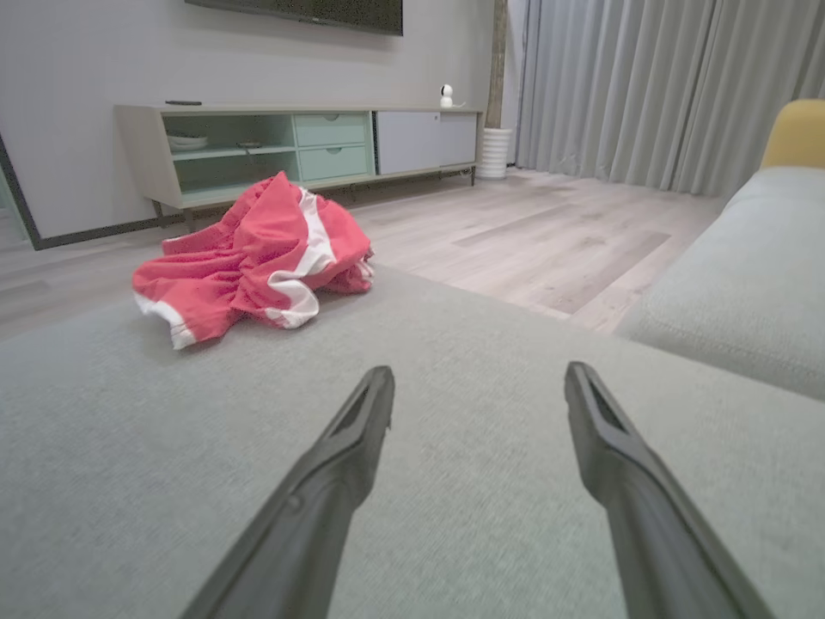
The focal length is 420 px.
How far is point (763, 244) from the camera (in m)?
0.732
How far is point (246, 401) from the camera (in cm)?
28.1
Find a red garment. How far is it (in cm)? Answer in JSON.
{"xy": [284, 248], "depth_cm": 38.5}
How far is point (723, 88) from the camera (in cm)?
296.8
